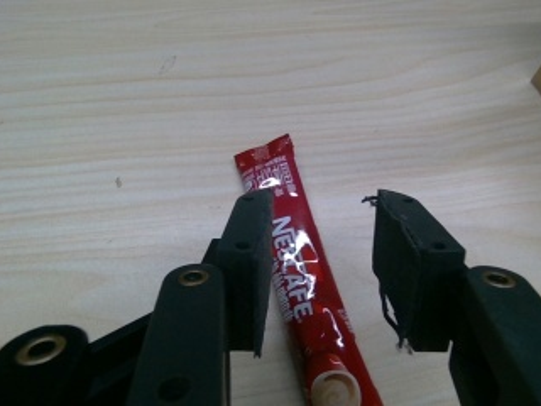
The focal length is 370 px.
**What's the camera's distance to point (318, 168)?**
16.7 cm

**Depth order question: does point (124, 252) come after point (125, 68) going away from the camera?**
no

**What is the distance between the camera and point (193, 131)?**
18.0 cm

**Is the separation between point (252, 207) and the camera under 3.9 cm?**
no

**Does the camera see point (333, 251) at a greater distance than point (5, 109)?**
no

